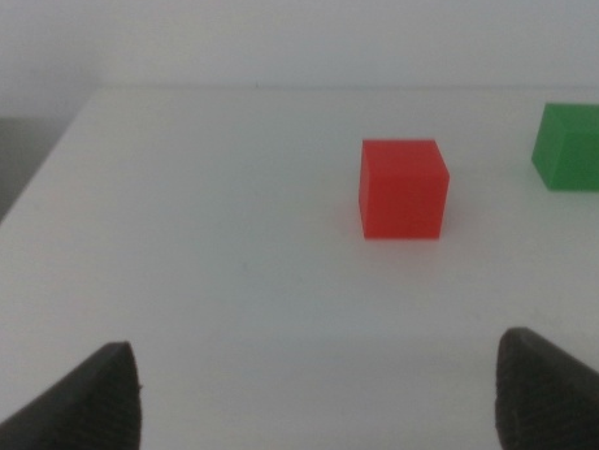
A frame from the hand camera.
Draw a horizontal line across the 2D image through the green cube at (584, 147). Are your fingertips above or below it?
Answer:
below
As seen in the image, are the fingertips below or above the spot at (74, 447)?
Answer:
above
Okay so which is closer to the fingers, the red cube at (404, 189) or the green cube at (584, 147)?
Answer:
the red cube
